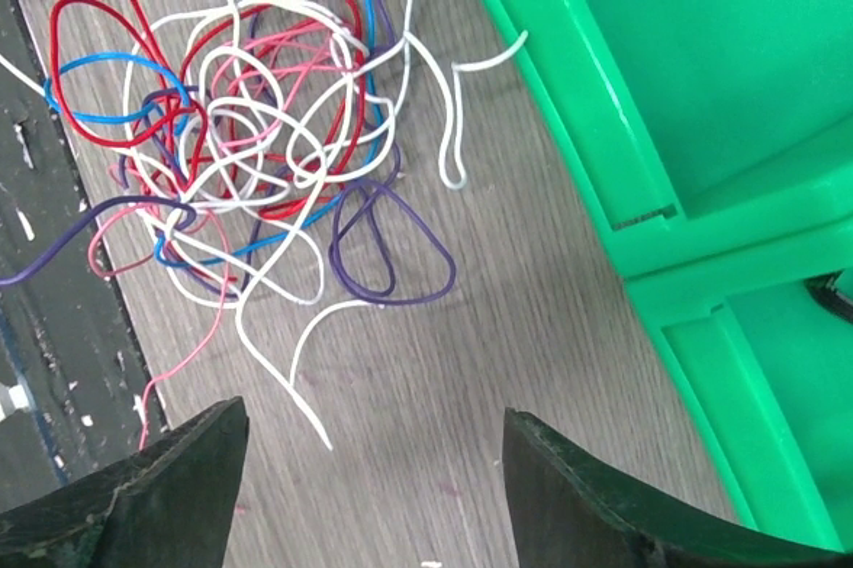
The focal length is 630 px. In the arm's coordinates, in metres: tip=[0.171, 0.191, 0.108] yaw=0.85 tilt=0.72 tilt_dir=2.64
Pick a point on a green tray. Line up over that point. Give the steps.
Green tray: at (771, 126)
Going straight down, the gripper lands at: (424, 347)
Gap right in the picture ~ 0.113 m
Gap up in the picture ~ 0.078 m
Picture right, in the arm's axes = (cos(yaw), sin(yaw)) = (cos(0.85), sin(0.85)) = (0.660, 0.751)
Picture up, in the arm's axes = (-sin(yaw), cos(yaw)) = (-0.751, 0.660)
Move = gap right * picture right + gap up * picture up = 0.113 * (0.660, 0.751) + 0.078 * (-0.751, 0.660) = (0.016, 0.136) m
Target = tip + move = (0.171, 0.191) + (0.016, 0.136) = (0.187, 0.327) m
Distance to move = sqrt(0.016**2 + 0.136**2) = 0.137 m
Already lined up (within 0.02 m)? 0.137 >= 0.02, so no
